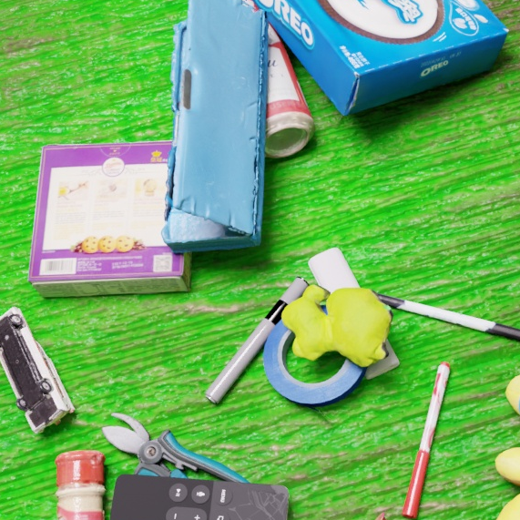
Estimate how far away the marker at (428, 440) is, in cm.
73.0
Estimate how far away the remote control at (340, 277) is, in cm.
77.3
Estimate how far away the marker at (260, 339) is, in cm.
76.4
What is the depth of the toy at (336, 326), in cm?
72.5
